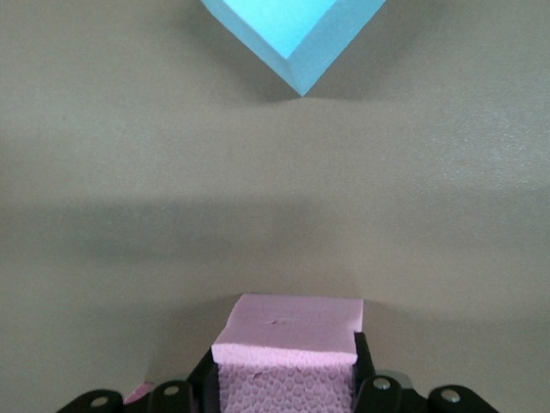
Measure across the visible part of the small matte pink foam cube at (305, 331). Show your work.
Real span: about 4.9 cm
Opposite edges: (224, 328), (352, 334)
Apparent span = sqrt((352 - 224)^2 + (334 - 328)^2) = 128 px
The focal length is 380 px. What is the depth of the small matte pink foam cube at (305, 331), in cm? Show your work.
Distance from the camera = focal length * real span / apparent span = 380 * 4.9 / 128 = 14.5 cm
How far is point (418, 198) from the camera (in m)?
0.182
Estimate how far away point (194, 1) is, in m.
0.180
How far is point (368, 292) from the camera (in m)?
0.186
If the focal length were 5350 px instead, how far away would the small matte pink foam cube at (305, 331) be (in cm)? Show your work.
Distance from the camera = focal length * real span / apparent span = 5350 * 4.9 / 128 = 204.8 cm
